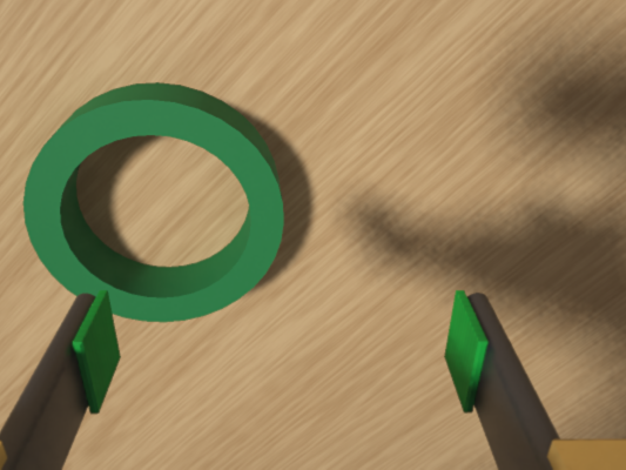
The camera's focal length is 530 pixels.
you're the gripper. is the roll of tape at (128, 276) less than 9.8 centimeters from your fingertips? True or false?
False.

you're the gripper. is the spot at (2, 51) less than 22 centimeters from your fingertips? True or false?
True.

